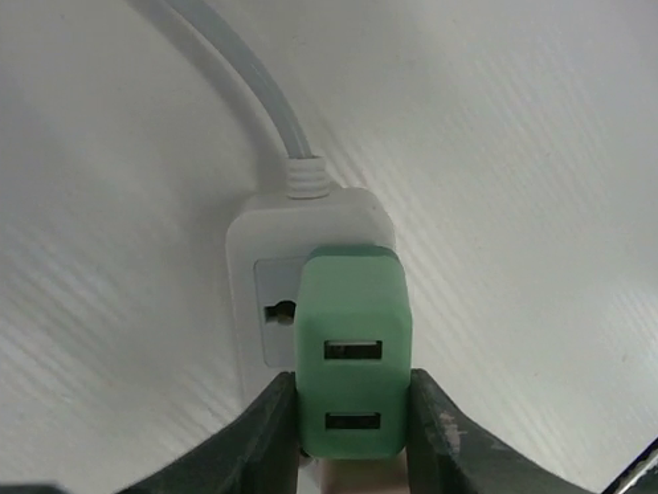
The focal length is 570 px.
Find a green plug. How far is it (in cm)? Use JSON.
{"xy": [352, 326], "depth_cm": 12.5}
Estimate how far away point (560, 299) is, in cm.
24.6
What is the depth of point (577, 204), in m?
0.236
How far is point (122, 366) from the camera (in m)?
0.195
